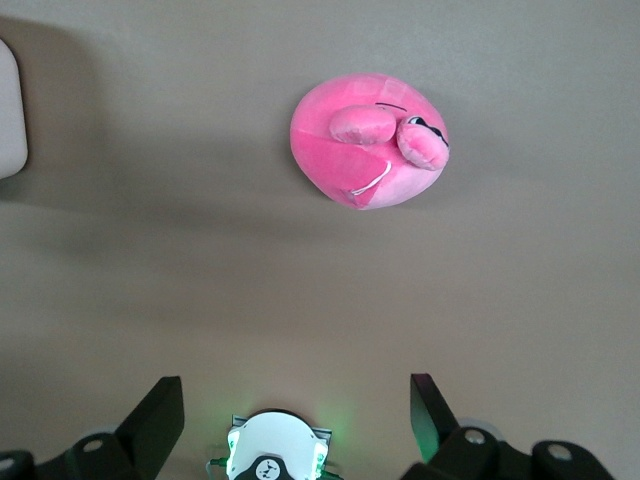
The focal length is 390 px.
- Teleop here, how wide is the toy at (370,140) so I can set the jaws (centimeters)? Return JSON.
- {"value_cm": 16.7}
